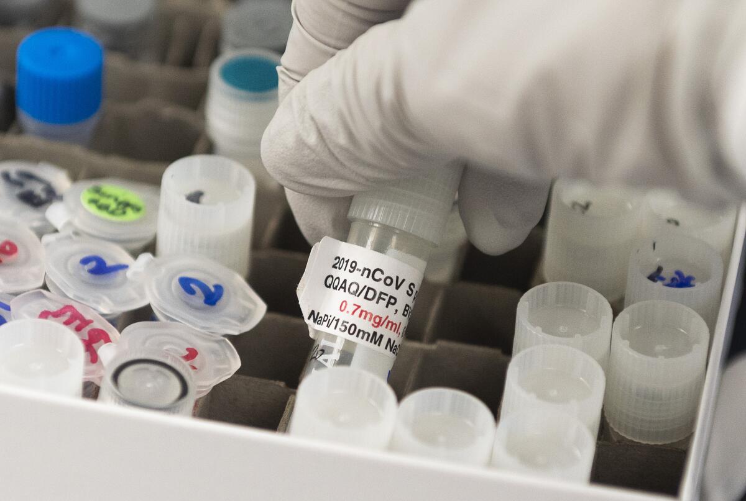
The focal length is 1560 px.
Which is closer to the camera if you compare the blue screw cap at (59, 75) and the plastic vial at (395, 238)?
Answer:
plastic vial
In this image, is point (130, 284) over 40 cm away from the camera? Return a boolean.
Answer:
false
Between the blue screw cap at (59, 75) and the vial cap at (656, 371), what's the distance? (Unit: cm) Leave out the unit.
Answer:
10.1
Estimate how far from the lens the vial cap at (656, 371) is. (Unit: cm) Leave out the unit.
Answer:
19.0
